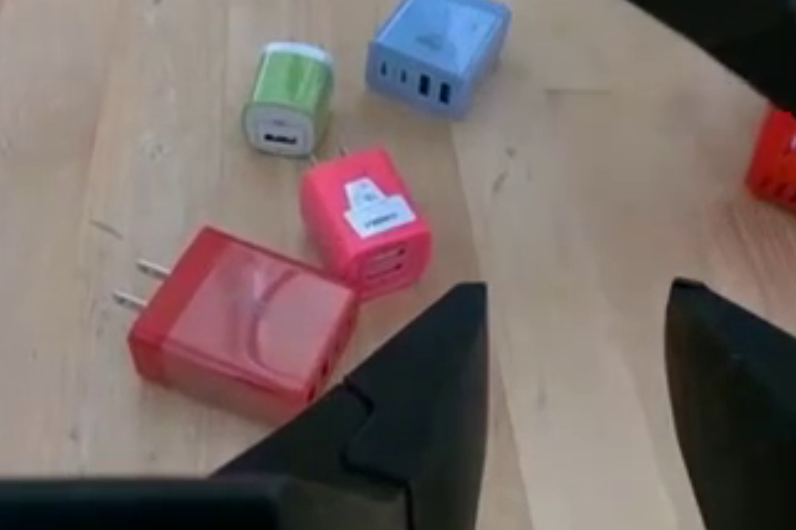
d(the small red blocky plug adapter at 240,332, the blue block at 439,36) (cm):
15
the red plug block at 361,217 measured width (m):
0.03
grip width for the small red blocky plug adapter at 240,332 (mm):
56
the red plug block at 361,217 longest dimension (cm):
5
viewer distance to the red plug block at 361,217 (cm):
26
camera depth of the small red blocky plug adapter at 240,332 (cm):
23
